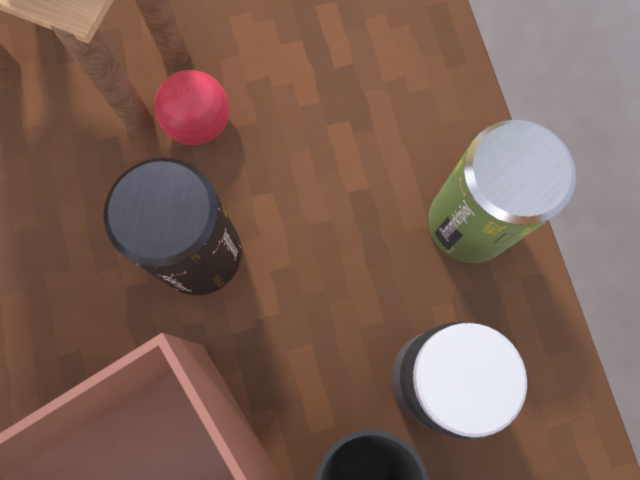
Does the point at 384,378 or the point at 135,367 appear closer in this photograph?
the point at 135,367

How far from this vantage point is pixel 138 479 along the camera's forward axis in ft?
1.343

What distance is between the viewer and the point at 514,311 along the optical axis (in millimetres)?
443

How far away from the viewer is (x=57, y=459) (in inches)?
16.22

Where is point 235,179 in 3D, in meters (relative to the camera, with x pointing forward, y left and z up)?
(0.466, 0.068, 0.049)

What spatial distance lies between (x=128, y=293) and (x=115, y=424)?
0.313 feet

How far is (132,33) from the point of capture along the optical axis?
0.496 m

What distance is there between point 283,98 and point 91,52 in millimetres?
167

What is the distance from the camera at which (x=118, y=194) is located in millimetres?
334

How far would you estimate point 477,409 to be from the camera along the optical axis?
33.0cm

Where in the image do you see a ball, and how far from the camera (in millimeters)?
[191,107], 422 millimeters

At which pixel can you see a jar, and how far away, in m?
(460, 380), 0.334 m

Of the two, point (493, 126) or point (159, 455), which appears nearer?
point (493, 126)

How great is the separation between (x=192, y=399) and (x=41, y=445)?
0.143m

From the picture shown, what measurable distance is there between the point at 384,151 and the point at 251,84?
0.410ft

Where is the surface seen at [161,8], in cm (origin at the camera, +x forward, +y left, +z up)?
(41.8, 11.4, 16.7)

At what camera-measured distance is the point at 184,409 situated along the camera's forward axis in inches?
16.57

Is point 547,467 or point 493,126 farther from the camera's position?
point 547,467

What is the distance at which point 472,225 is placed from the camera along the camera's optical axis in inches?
14.50
